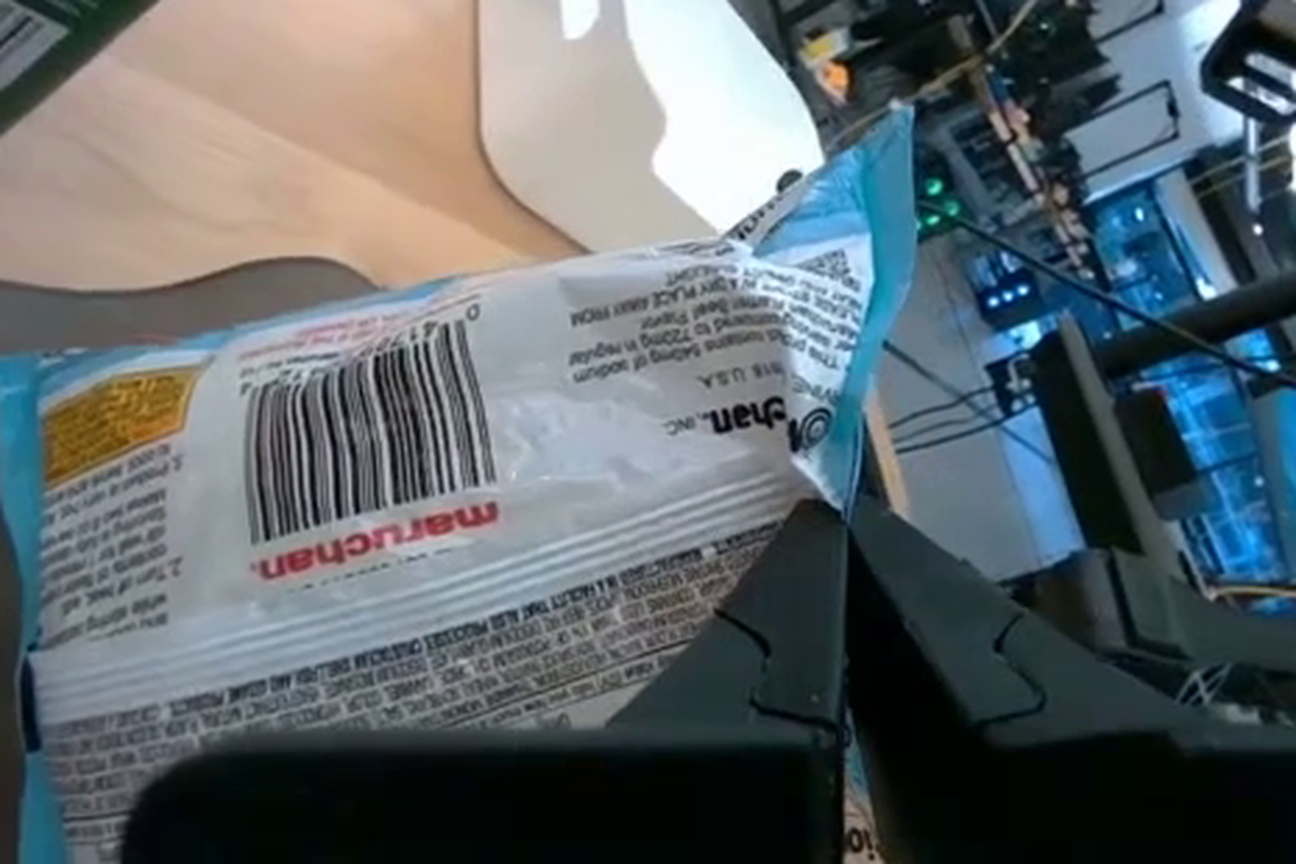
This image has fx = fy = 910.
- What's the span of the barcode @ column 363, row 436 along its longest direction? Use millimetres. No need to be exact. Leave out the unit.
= 29
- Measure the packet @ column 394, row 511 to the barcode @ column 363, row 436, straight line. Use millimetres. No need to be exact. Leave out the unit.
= 11
